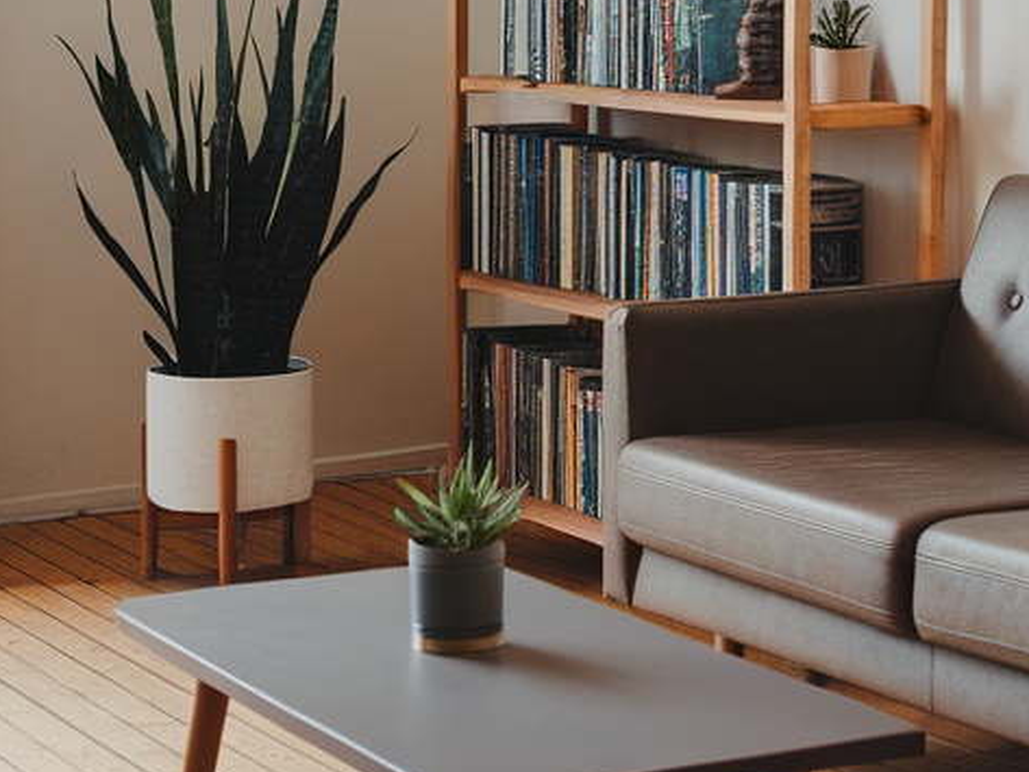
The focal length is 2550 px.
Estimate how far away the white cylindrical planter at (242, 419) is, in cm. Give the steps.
Edges: (144, 433), (313, 433)
True span ≈ 30.1 cm
Span in the image = 313 − 144 = 169 px
Distance from the camera = focal length × true span ÷ span in the image = 2550 × 30.1 ÷ 169 = 454.2 cm
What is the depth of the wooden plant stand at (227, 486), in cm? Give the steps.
Edges: (139, 507), (310, 507)
True span ≈ 31.1 cm
Span in the image = 310 − 139 = 171 px
Distance from the camera = focal length × true span ÷ span in the image = 2550 × 31.1 ÷ 171 = 463.8 cm
